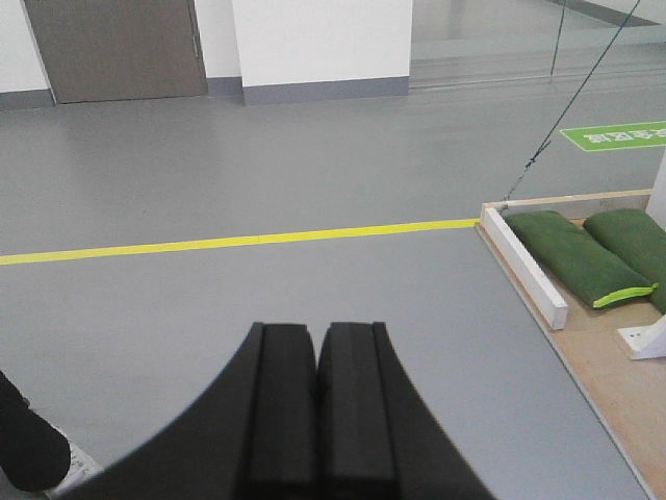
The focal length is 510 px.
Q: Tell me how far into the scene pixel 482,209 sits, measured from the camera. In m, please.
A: 1.742 m
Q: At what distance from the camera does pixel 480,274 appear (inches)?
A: 61.5 in
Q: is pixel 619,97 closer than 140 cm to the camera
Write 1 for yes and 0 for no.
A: 0
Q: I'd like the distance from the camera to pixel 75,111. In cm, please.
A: 308.7 cm
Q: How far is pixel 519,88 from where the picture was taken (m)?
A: 2.976 m
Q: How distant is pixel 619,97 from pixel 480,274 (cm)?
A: 185.3 cm
